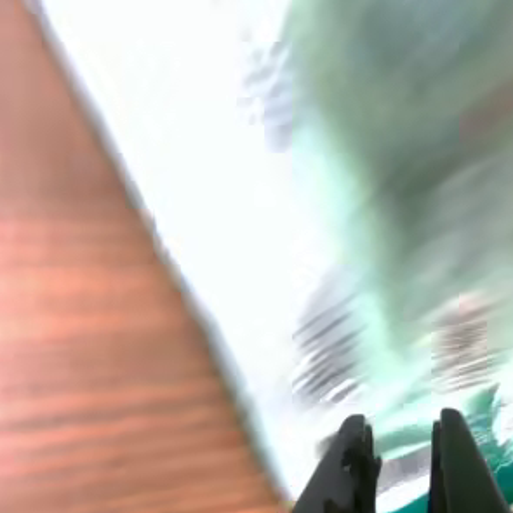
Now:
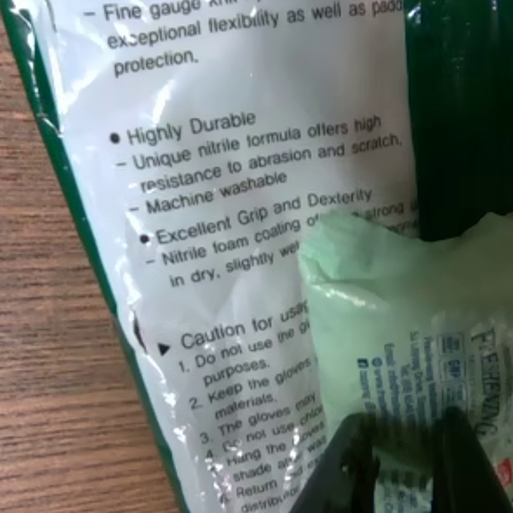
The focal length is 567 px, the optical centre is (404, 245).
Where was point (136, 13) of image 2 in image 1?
out of view
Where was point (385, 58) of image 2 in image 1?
out of view
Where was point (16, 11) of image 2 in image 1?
out of view
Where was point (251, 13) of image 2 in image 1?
out of view
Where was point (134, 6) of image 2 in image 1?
out of view
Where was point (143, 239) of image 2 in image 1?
out of view
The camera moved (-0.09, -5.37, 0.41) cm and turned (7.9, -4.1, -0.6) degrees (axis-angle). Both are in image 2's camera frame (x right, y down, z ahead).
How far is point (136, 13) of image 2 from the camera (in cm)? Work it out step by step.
Same point in image 1: out of view, so can't triangulate
Depth by eye ≈ 8.1 cm
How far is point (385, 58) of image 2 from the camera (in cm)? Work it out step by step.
Same point in image 1: out of view, so can't triangulate
Depth by eye ≈ 9.1 cm
